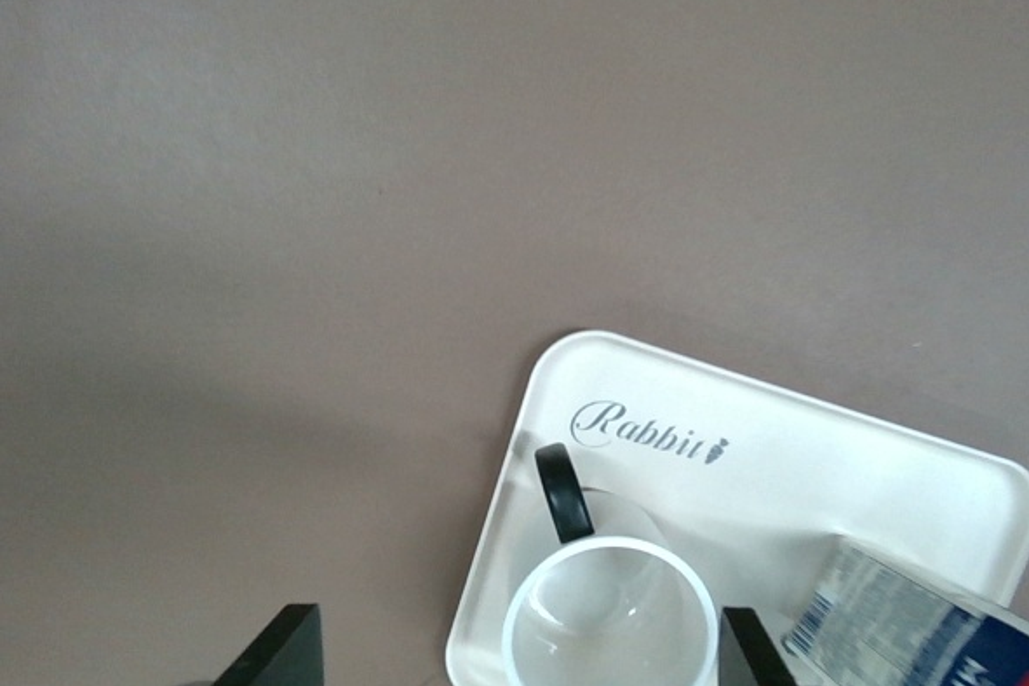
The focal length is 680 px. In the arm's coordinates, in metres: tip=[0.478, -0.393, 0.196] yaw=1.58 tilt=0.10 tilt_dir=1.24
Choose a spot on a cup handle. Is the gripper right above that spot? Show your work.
Cup handle: at (554, 467)
Going straight down, the gripper lands at: (510, 462)
Error right in the image ≈ 0.019 m
Error up in the image ≈ 0.010 m
Image right, in the arm's axes = (cos(yaw), sin(yaw)) = (cos(1.58), sin(1.58)) = (-0.009, 1.000)
Image up, in the arm's axes = (-sin(yaw), cos(yaw)) = (-1.000, -0.009)
Move = error right · image right + error up · image up = 0.019 · (-0.009, 1.000) + 0.010 · (-1.000, -0.009) = (-0.010, 0.019) m
Goal = tip + move = (0.478, -0.393) + (-0.010, 0.019) = (0.468, -0.374) m
Distance to move = √((-0.010)² + 0.019²) = 0.021 m
Lined up (within 0.02 m)? 0.021 ≥ 0.02, so no
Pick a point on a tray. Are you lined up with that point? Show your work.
Tray: at (753, 472)
Going straight down, the gripper lands at: (510, 462)
Error right in the image ≈ 0.137 m
Error up in the image ≈ -0.013 m
Image right, in the arm's axes = (cos(yaw), sin(yaw)) = (cos(1.58), sin(1.58)) = (-0.009, 1.000)
Image up, in the arm's axes = (-sin(yaw), cos(yaw)) = (-1.000, -0.009)
Move = error right · image right + error up · image up = 0.137 · (-0.009, 1.000) + (-0.013) · (-1.000, -0.009) = (0.012, 0.137) m
Goal = tip + move = (0.478, -0.393) + (0.012, 0.137) = (0.490, -0.256) m
Distance to move = √(0.012² + 0.137²) = 0.138 m
Lined up (within 0.02 m)? 0.138 ≥ 0.02, so no
